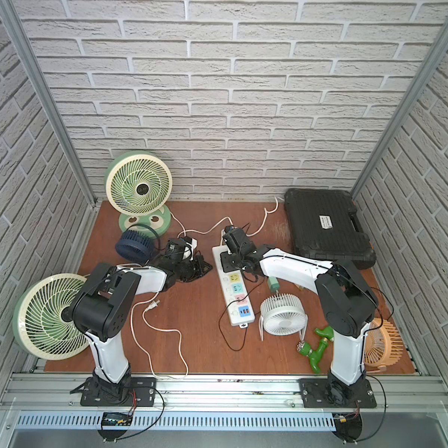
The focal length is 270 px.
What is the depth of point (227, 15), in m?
0.728
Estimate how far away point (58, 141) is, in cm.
99.3
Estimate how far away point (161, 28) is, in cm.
75.2
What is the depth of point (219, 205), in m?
1.226
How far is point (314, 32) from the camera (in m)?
0.761
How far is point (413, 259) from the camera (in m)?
0.884
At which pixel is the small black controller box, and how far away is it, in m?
(109, 418), 0.734 m
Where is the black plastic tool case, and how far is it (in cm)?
(325, 226), 104.5 cm
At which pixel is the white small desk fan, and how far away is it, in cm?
(282, 314), 77.1 cm
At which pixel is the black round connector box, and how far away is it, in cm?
(348, 426), 71.3 cm
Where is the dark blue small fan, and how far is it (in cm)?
(137, 240), 104.2 cm
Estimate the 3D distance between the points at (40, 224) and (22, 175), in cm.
17.6
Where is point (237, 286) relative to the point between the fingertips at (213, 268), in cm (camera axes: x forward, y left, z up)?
-1.5, -8.2, -5.8
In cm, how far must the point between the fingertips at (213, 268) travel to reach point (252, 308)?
18.7
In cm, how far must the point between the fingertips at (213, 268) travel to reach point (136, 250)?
27.6
